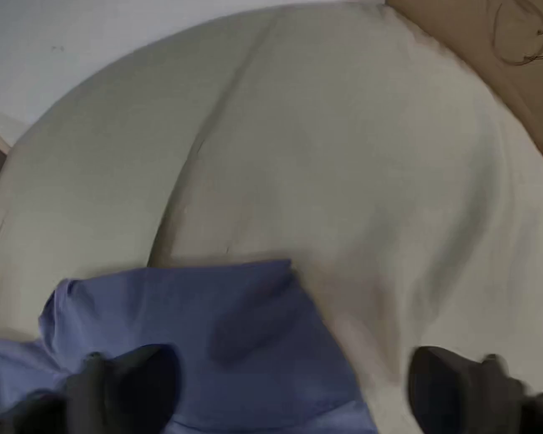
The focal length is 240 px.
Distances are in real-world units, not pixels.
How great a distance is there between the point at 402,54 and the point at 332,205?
0.26 m

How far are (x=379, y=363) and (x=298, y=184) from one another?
118 mm

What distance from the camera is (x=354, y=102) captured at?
187 mm

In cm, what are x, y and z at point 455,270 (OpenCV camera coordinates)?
(10.8, 3.0, 10.9)

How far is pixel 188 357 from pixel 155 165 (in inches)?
6.19

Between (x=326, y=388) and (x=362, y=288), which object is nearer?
(x=326, y=388)

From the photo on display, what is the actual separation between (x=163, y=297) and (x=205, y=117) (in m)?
0.16

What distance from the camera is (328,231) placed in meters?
0.14

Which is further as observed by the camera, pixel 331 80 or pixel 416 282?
pixel 331 80

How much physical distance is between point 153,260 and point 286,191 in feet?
0.33

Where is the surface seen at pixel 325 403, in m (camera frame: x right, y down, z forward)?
(0.025, 0.094, 0.092)

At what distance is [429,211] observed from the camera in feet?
0.42

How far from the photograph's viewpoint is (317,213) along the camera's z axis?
14.2 cm

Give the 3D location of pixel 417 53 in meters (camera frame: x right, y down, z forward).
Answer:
(0.187, -0.227, 0.230)

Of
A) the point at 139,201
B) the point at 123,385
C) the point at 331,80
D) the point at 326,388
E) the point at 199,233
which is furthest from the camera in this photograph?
the point at 331,80

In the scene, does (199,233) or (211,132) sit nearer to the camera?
(199,233)

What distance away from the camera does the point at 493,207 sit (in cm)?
12.1

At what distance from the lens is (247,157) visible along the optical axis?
0.572ft

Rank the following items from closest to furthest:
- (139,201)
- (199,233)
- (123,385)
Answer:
(123,385), (199,233), (139,201)

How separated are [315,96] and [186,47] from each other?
0.31 m

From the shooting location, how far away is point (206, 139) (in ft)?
0.64

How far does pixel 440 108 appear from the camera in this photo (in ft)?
0.57

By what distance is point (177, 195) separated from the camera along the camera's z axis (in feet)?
0.56
